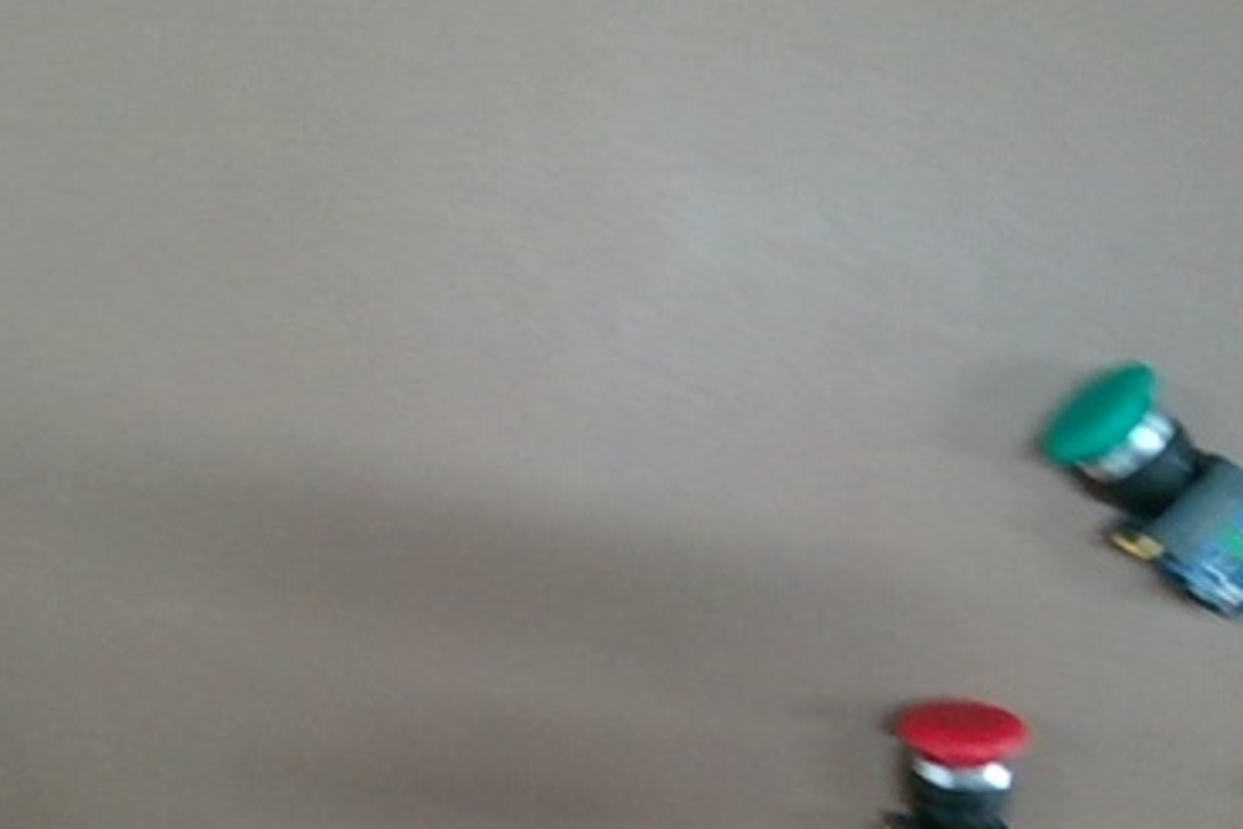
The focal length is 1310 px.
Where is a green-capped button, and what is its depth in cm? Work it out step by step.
Location: (1113, 402)
Edge pixels: (1052, 459), (1150, 372)
Size in the image = √((1150 - 1052)² + (459 - 372)²) = 131 px
True size ≈ 3.7 cm
Distance from the camera = focal length × true size / size in the image = 1310 × 3.7 / 131 = 37.0 cm
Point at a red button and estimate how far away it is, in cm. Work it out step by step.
Location: (948, 732)
Edge pixels: (901, 734), (1029, 734)
Size in the image = 1029 - 901 = 128 px
True size ≈ 3.8 cm
Distance from the camera = focal length × true size / size in the image = 1310 × 3.8 / 128 = 38.9 cm
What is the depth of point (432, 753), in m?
0.425
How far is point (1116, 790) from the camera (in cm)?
41.9
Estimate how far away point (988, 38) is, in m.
0.386
